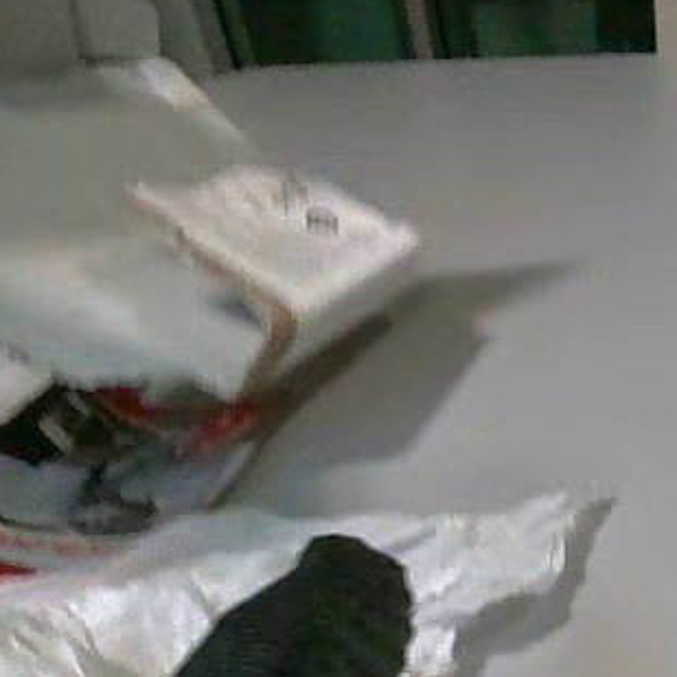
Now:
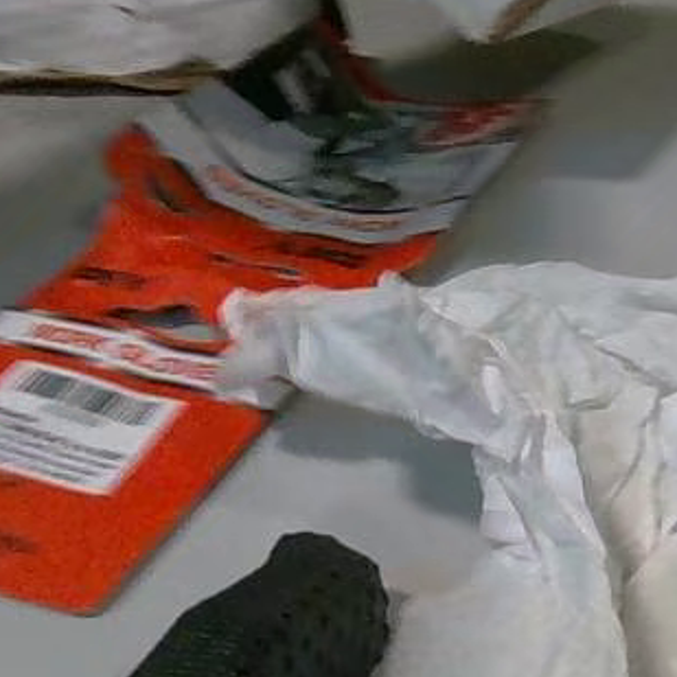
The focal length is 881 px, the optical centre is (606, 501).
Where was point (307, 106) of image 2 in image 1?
[71, 443]
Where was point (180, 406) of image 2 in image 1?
out of view
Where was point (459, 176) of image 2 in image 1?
[207, 483]
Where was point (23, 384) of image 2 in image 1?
out of view
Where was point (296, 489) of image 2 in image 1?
out of view
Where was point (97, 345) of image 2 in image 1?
out of view
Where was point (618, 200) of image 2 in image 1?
[351, 474]
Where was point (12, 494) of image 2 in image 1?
out of view
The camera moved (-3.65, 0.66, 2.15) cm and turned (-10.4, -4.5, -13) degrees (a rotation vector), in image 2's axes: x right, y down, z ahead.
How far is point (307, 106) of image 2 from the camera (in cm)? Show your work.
In image 1: (71, 443)
Lens distortion: small
Corrected for the turn = (71, 443) rotated by (10.4, 4.5, 13) degrees = (186, 173)
Parallax in x = 186 - 307 = -121 px
Pixels from centre = 186 - 606 = -420 px
Depth = (focal length × move right - pixels from centre × move ahead) / parallax = (881 × (-3.65) - (-420) × 2.15) / (-121) = (-3215.65 - (-903)) / (-121) = -2312.65 / (-121) = 19.1 cm
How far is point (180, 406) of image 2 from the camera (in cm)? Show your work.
In image 1: out of view, so can't triangulate
Depth ≈ 12.5 cm
